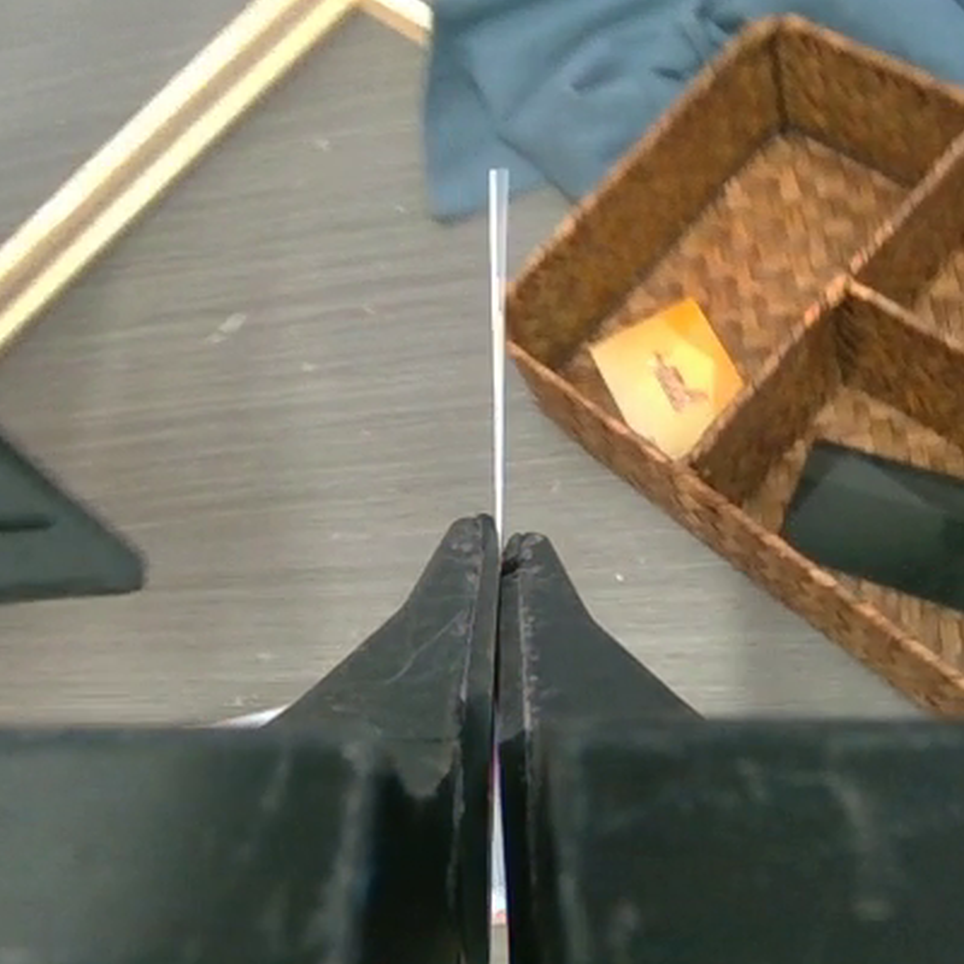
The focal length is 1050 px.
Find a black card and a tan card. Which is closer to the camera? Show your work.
Black card: pixel (892, 524), depth ≈ 41.4 cm
Tan card: pixel (666, 367), depth ≈ 47.1 cm
Comparison: 41.4 < 47.1
Closer to the camera: black card
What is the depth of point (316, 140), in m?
0.599
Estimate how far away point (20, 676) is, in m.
0.503
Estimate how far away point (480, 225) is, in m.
0.539
